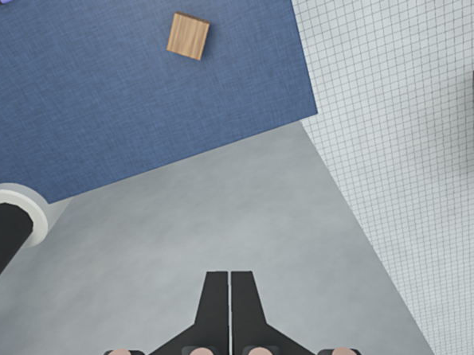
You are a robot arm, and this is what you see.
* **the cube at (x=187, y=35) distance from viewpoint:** 335 mm.
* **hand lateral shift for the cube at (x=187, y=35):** Left 36 mm.
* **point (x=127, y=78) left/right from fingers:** Left 106 mm.
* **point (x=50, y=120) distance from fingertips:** 387 mm.
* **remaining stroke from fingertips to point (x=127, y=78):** 327 mm.
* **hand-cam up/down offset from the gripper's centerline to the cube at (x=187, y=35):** Up 35 mm.
